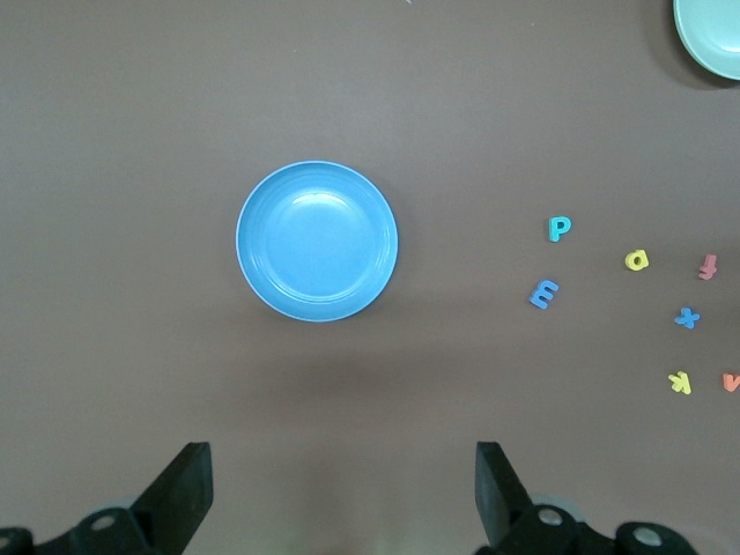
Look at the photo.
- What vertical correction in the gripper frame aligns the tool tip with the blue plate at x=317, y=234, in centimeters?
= up 8.8
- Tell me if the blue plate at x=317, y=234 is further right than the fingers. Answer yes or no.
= No
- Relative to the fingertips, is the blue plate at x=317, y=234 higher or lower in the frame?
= Higher
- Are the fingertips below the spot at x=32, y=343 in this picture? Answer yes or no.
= Yes
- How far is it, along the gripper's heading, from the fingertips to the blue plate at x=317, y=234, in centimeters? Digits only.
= 41.1
